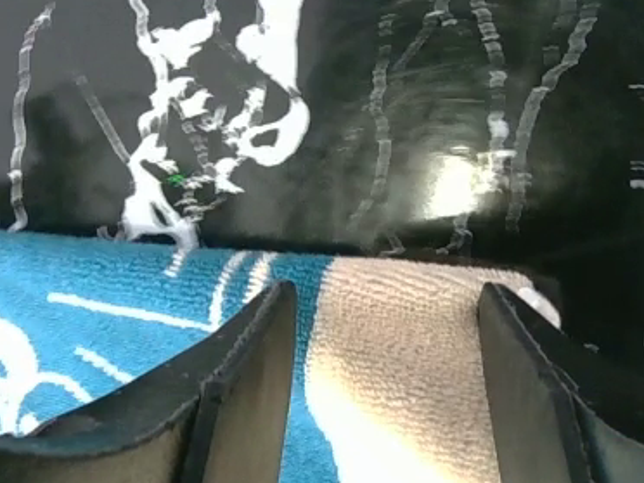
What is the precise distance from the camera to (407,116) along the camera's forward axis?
0.507ft

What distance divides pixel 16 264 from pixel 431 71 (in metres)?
0.147

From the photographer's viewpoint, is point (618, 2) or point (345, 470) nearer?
point (618, 2)

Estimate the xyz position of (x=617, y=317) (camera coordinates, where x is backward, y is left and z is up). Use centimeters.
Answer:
(-13.8, -6.2, -1.6)

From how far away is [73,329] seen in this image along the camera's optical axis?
21.4 cm

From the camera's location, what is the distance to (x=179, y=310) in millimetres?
187

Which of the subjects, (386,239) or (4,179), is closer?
(386,239)

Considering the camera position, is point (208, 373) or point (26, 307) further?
point (26, 307)

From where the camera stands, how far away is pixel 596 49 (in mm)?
129

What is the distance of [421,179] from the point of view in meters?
0.156

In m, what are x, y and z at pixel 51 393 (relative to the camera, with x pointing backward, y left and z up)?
(-0.231, 0.087, -0.049)

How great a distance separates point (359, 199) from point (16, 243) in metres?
0.121

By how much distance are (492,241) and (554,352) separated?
53 millimetres

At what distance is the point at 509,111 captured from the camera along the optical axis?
14.2 cm

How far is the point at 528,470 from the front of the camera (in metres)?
0.099

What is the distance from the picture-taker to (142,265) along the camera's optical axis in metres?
0.195

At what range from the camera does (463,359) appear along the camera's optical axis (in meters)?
0.147

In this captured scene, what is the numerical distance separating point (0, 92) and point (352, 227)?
0.136 metres

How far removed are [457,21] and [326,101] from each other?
0.038 metres

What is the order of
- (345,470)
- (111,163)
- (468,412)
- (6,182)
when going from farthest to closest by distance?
1. (6,182)
2. (111,163)
3. (345,470)
4. (468,412)

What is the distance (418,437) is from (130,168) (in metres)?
0.115

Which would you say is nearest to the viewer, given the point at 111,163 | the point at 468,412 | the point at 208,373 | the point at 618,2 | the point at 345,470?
the point at 208,373

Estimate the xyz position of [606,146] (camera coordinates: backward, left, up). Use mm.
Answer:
(-132, -58, 19)
